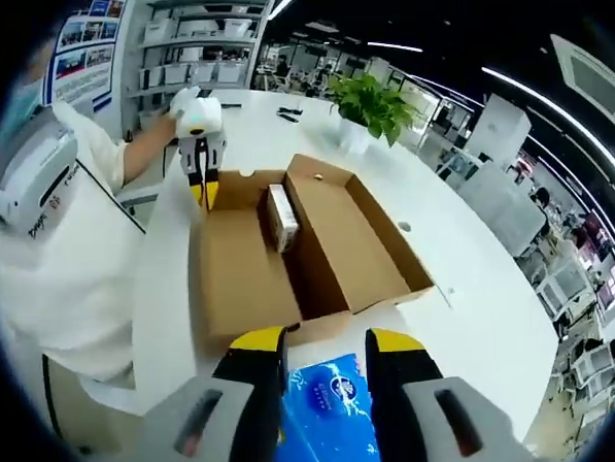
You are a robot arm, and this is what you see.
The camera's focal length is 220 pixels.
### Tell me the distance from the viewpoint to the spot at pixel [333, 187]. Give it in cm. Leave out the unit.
45.2

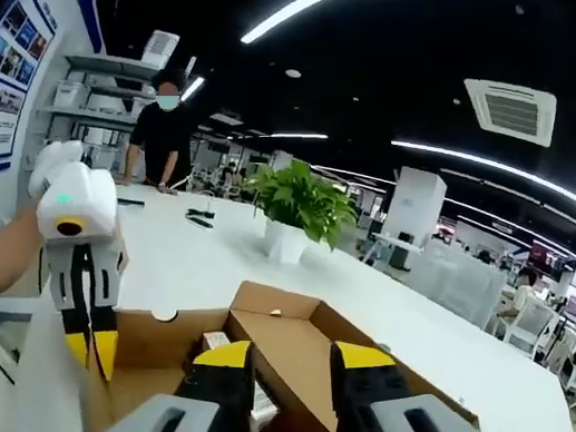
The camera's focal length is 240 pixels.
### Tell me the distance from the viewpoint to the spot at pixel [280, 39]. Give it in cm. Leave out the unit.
223.9

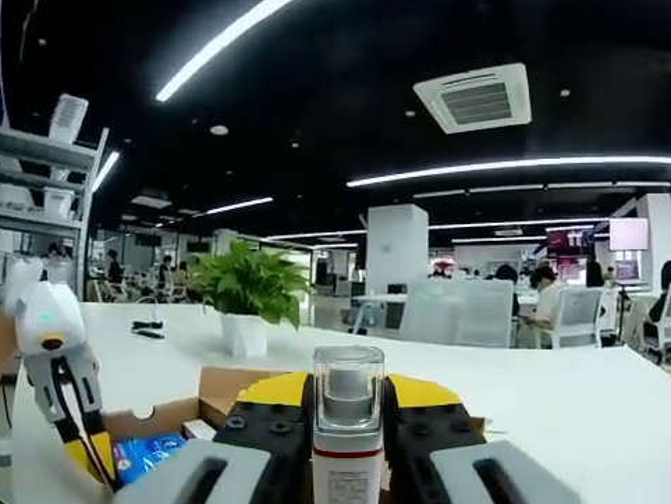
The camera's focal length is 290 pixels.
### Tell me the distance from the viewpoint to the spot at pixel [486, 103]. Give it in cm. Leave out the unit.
208.2

